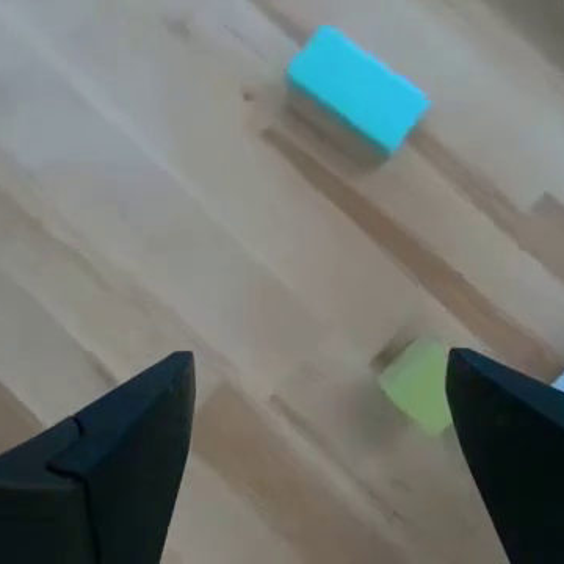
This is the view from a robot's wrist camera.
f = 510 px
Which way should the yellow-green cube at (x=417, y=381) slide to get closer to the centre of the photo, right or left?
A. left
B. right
A.

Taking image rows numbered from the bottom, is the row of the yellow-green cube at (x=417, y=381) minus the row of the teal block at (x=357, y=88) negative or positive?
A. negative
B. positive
A.

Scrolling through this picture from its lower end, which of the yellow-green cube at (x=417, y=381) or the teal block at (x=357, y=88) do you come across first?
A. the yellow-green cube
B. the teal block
A.

